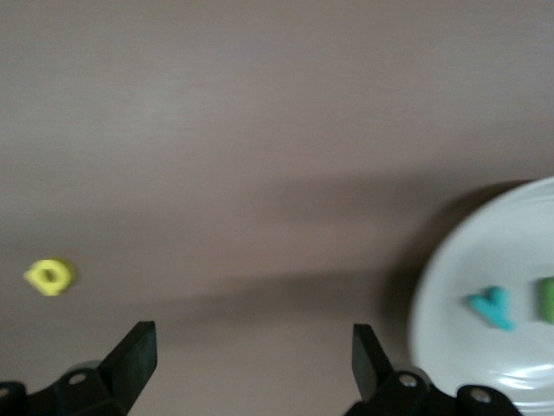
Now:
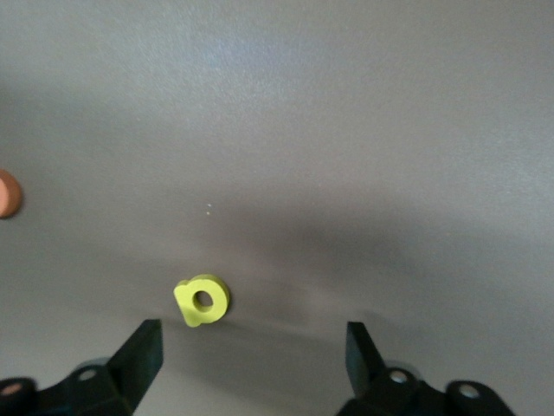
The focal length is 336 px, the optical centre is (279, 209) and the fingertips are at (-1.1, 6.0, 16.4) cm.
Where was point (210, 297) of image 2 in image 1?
[56, 272]
